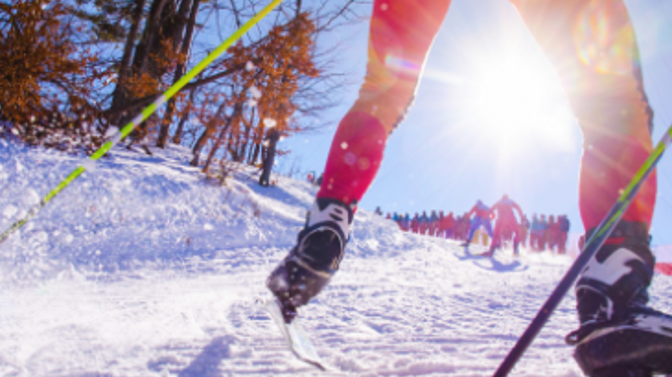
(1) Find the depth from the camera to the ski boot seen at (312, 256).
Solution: The camera is 983 millimeters from the ski boot seen at (312, 256).
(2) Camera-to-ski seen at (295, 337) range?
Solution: The ski seen at (295, 337) sits about 1012 millimeters away.
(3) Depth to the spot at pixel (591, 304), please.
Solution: 817 millimeters.
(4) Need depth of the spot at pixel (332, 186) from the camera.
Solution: The depth is 1037 millimeters.
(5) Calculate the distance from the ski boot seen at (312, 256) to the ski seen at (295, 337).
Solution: 164 millimeters or so.
